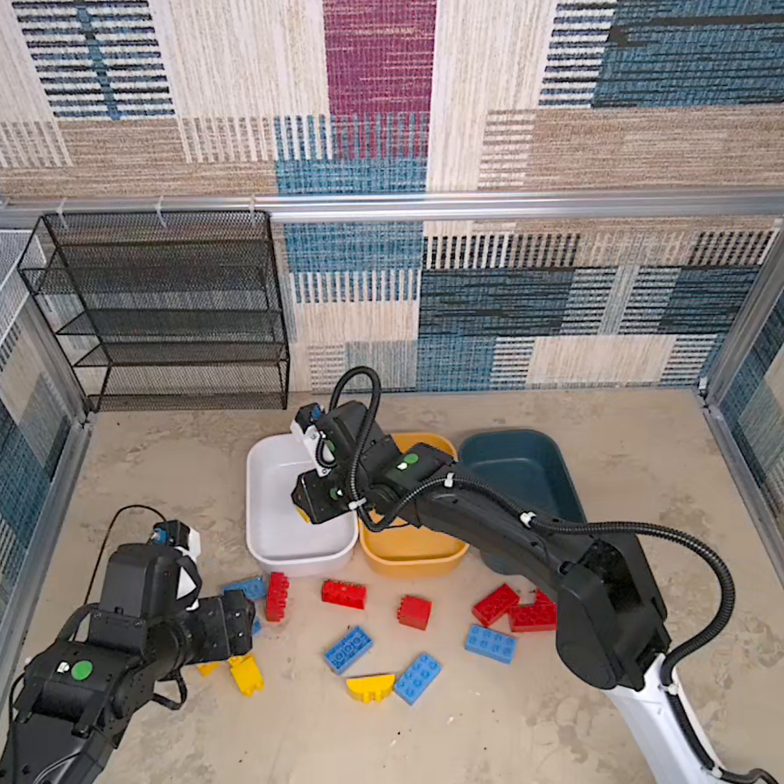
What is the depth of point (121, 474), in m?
1.14
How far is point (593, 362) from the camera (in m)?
1.23
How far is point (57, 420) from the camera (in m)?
1.21
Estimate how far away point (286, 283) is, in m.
1.08
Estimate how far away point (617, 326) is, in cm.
117.0
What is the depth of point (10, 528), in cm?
103.6
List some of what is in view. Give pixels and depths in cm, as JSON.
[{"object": "black wire mesh shelf", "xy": [150, 310], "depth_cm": 112.2}, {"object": "blue lego", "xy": [422, 673], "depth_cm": 88.7}, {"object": "red lego long", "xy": [332, 591], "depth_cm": 95.2}, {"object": "blue lego centre upturned", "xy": [351, 647], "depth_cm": 90.8}, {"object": "red lego left upright", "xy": [279, 584], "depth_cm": 96.8}, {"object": "blue lego", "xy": [486, 642], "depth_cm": 91.3}]
